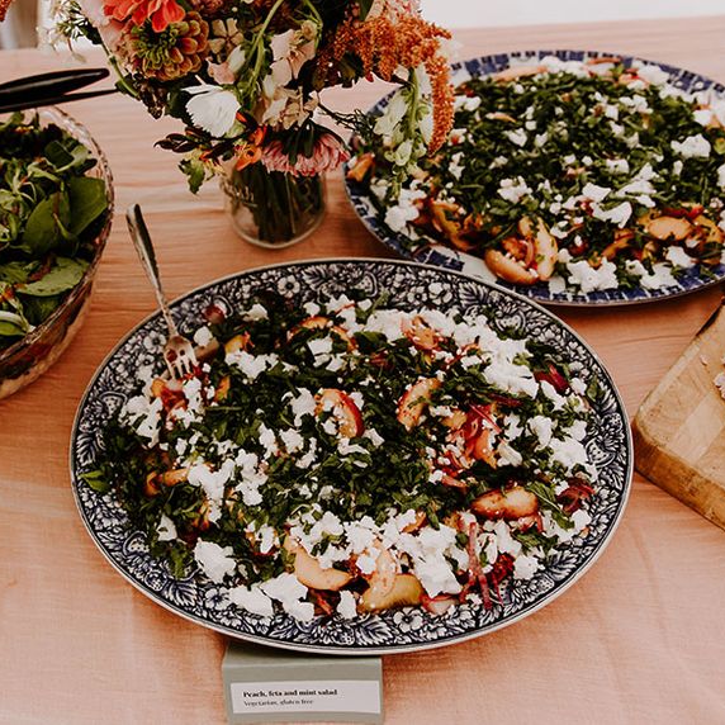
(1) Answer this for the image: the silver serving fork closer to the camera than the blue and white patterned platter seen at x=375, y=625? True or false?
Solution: False.
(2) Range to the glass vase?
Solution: Roughly 124.9 cm.
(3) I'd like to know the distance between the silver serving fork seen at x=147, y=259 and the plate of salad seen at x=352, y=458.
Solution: Roughly 24.6 cm.
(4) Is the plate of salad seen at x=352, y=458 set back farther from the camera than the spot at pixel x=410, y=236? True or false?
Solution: False.
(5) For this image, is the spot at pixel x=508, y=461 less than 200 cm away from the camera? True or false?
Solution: True.
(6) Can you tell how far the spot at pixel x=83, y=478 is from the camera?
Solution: Roughly 105.2 cm.
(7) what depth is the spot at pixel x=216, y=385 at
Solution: Roughly 110.8 cm.
